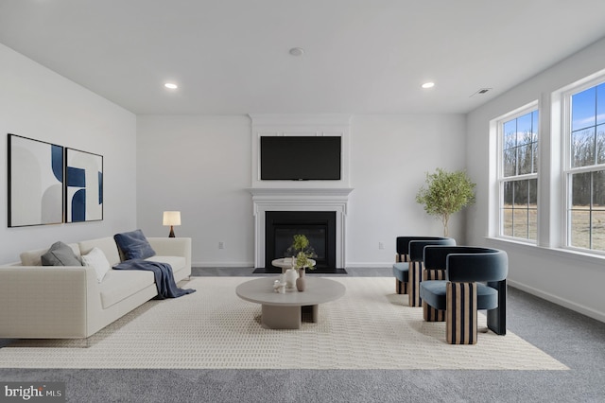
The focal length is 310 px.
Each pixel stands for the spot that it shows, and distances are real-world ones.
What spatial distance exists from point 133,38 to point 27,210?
2234mm

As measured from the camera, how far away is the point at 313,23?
2.78 m

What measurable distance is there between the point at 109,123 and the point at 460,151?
606 centimetres

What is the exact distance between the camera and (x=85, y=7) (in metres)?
2.56

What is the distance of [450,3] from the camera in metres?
2.51

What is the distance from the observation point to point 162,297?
12.6 feet

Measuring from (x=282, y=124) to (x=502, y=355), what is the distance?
4.58m

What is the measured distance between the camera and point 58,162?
3.89 m

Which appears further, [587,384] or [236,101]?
[236,101]

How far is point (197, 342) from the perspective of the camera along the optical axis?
8.80 ft

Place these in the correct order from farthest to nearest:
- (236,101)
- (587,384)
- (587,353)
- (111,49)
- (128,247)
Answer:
(236,101) → (128,247) → (111,49) → (587,353) → (587,384)

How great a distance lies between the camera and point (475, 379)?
2.13 metres

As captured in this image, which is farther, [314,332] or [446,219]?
[446,219]

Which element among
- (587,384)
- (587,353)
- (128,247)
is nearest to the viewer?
(587,384)

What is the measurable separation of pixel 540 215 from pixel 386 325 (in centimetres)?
256

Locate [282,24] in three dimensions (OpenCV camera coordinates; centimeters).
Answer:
(-18, -159, 281)

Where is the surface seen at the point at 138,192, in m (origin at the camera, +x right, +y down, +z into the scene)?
(-3.04, -0.17, 5.81)

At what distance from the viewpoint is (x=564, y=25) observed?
2.84 meters

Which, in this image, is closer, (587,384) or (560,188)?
(587,384)

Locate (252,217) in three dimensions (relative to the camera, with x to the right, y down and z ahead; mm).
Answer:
(-913, 287, 5766)

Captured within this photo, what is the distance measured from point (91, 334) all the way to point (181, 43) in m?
2.81

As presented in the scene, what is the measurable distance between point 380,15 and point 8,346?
418cm

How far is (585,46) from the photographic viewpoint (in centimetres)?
326
